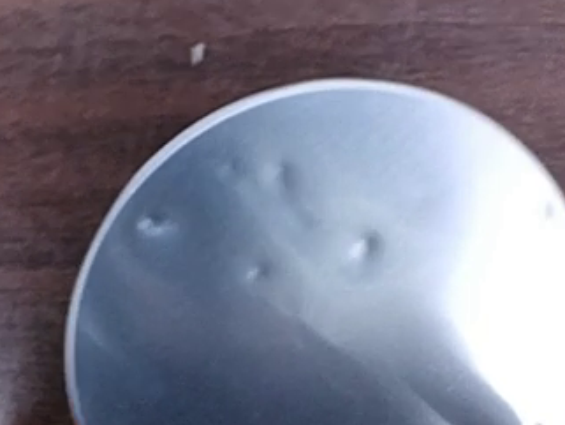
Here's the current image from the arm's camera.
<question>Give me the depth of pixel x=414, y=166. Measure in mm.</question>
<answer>The depth is 86 mm.</answer>
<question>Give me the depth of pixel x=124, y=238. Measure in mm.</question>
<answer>The depth is 83 mm.</answer>
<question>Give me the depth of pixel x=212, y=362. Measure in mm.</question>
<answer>The depth is 84 mm.</answer>
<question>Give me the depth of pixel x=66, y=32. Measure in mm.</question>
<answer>The depth is 87 mm.</answer>
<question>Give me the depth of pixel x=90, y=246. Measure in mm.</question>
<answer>The depth is 91 mm.</answer>
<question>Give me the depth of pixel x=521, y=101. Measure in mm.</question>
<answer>The depth is 97 mm.</answer>
